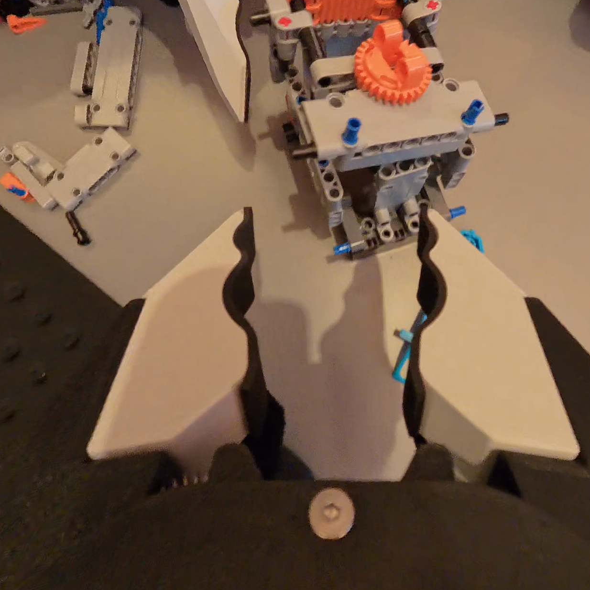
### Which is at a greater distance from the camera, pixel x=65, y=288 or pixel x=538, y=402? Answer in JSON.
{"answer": "pixel x=65, y=288"}

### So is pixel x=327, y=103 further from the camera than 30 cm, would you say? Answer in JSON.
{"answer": false}

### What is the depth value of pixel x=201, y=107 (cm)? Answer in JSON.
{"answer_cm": 25.5}

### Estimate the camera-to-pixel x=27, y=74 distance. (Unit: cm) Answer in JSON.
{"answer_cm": 27.2}

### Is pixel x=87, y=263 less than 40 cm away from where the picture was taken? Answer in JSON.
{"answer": true}

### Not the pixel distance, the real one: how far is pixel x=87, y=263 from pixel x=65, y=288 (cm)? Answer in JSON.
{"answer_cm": 2.2}

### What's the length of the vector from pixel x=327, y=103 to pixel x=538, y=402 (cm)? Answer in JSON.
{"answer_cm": 11.3}

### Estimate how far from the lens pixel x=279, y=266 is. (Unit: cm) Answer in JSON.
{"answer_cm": 24.1}

